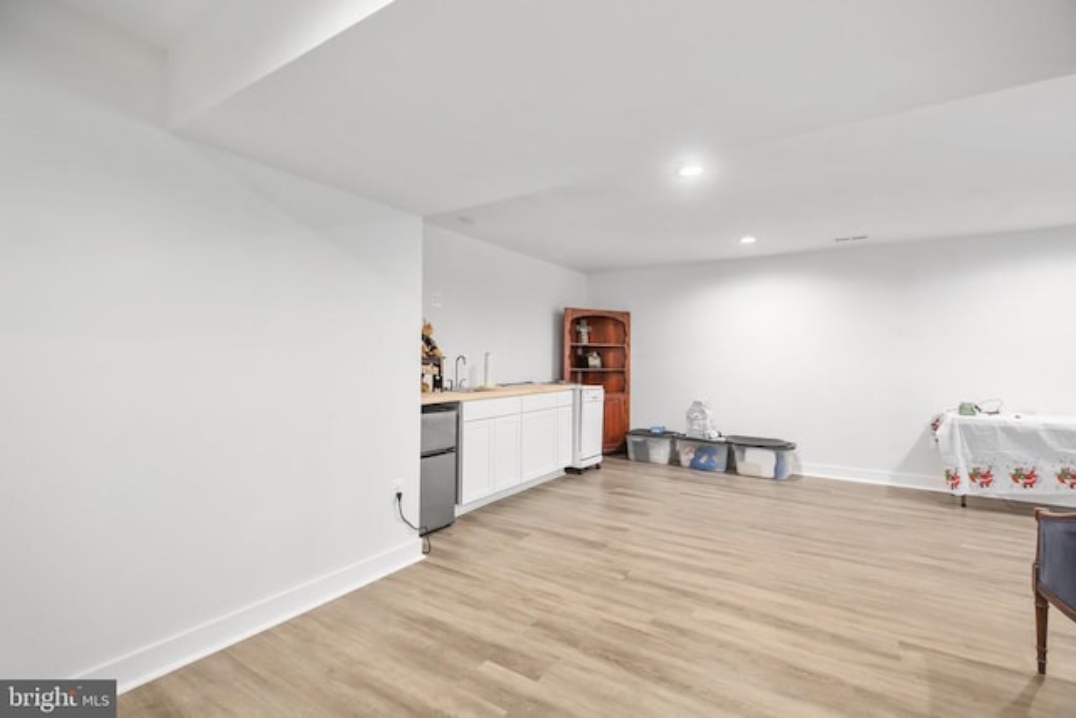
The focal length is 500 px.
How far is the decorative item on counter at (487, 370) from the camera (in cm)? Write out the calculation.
Edges: (487, 351), (487, 389)
Physical size ≈ 38.0 cm
Apparent size = 389 - 351 = 38 px
Depth = focal length * physical size / apparent size = 500 * 38.0 / 38 = 500.0 cm
